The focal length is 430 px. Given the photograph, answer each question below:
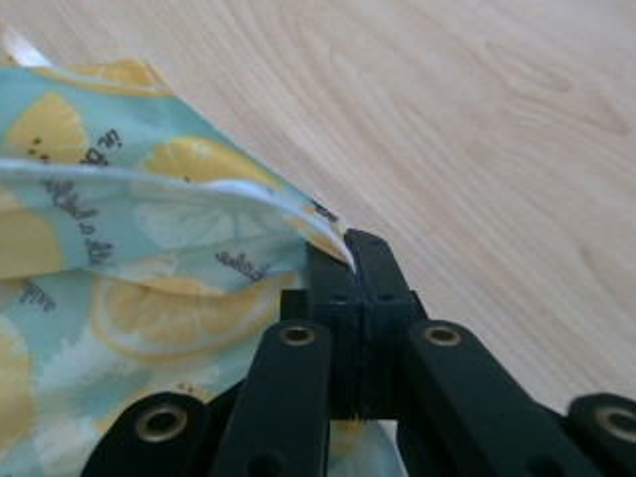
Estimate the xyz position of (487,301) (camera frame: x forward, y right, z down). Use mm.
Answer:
(130, 50, 19)

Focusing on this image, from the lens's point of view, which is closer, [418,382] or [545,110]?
[418,382]

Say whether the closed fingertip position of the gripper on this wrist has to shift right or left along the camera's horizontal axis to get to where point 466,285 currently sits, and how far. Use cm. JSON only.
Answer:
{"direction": "right", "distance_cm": 3.9}

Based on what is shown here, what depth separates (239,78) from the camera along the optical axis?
16.7cm

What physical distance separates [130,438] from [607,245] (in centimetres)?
14.3

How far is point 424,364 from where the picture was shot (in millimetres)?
64

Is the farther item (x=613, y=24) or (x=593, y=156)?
(x=613, y=24)

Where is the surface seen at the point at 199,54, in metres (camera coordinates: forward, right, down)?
(0.173, -0.048, -0.074)

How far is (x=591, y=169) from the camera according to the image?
0.148m

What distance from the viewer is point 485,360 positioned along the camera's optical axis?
65 millimetres

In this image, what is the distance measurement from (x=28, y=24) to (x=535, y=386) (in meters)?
0.236

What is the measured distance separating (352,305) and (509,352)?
68 mm

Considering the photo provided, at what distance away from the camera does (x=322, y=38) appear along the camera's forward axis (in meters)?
0.175

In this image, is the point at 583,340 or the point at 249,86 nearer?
the point at 583,340

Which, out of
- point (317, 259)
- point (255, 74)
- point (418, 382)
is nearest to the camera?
point (418, 382)

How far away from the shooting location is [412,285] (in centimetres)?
13.2

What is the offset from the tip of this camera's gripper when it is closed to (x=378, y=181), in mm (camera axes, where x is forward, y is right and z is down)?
(35, 15, -26)

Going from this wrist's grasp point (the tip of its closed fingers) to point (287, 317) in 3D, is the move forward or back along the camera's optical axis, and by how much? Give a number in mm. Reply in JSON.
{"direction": "back", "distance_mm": 26}

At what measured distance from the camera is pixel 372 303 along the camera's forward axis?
0.079 m

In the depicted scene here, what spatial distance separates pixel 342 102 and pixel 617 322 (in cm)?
11.3

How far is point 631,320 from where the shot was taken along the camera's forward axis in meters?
0.127

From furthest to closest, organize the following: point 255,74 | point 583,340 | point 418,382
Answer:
point 255,74 > point 583,340 > point 418,382

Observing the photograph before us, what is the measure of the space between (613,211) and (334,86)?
104 mm

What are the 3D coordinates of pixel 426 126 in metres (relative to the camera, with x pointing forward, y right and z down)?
(0.156, 0.039, -0.040)

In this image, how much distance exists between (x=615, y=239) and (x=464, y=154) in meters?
0.054

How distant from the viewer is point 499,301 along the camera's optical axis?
0.130m

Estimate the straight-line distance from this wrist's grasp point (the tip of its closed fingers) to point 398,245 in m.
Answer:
0.032
